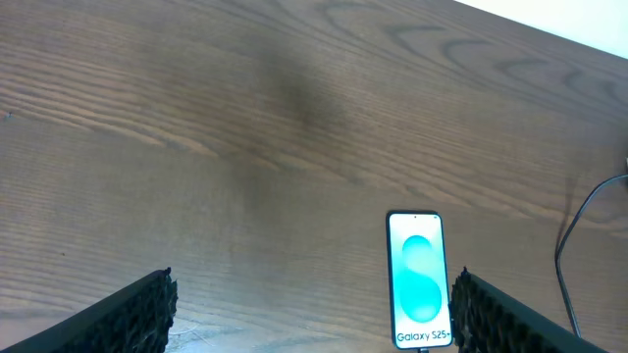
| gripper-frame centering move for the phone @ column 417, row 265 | 12.4 cm to the right, 19.7 cm down |
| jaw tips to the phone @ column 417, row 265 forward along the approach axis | 23.2 cm |
